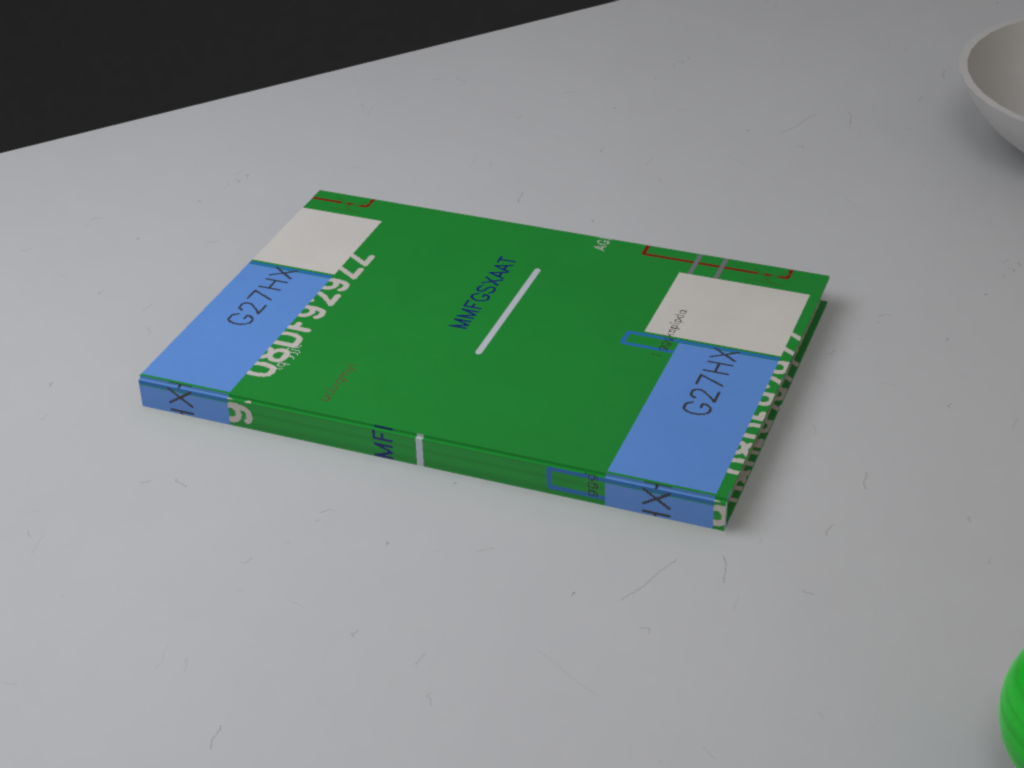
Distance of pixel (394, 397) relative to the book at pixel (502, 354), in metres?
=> About 0.038 metres
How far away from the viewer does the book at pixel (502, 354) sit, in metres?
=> About 0.542 metres
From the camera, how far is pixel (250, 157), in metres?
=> About 0.674 metres
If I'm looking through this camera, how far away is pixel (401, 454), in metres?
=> About 0.515 metres
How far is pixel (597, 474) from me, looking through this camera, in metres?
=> About 0.494 metres
